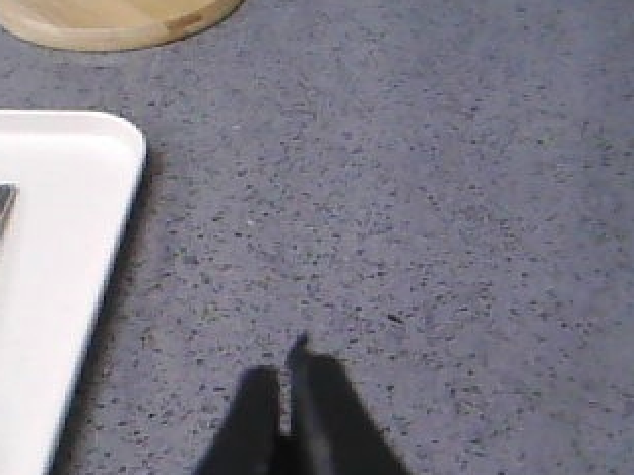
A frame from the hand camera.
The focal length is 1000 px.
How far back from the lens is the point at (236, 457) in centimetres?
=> 9.2 cm.
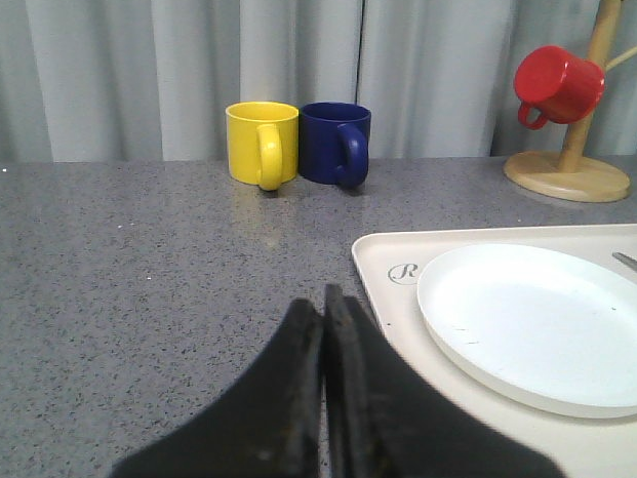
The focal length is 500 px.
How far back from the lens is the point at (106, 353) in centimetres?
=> 34.9 cm.
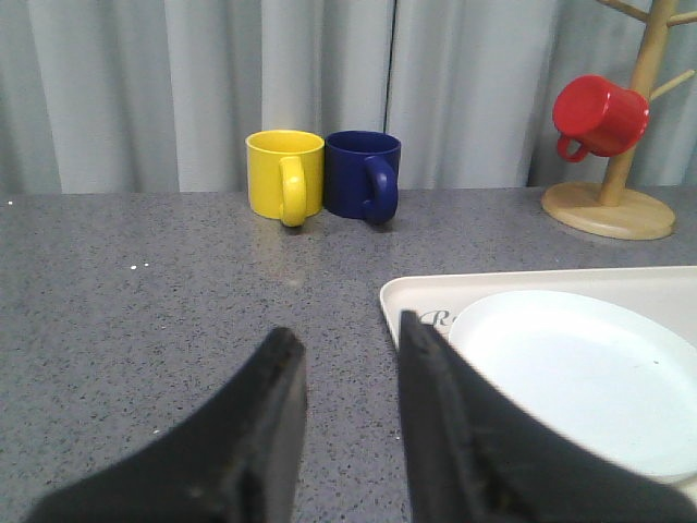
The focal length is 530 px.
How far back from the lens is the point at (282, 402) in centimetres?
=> 8.7 cm.
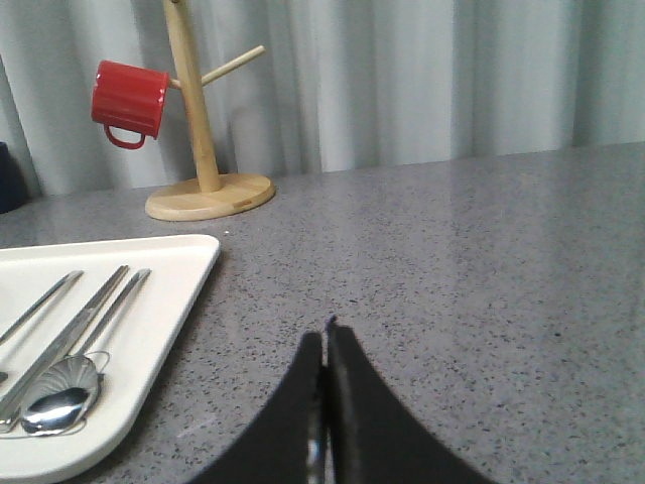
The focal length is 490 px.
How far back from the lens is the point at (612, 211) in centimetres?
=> 44.7 cm.
